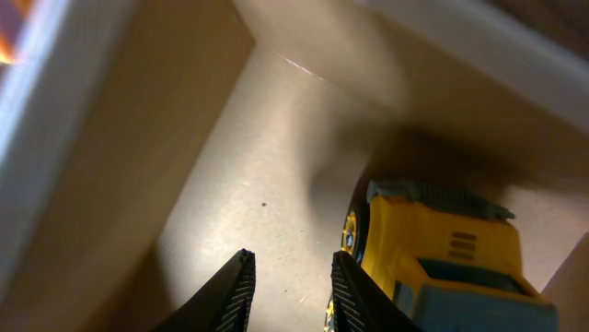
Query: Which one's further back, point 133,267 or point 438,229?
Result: Point 133,267.
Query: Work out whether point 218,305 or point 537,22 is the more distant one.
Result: Point 537,22.
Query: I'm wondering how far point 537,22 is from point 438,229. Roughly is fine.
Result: Approx. 0.11 m.
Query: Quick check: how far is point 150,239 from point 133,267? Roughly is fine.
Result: Approx. 0.02 m.
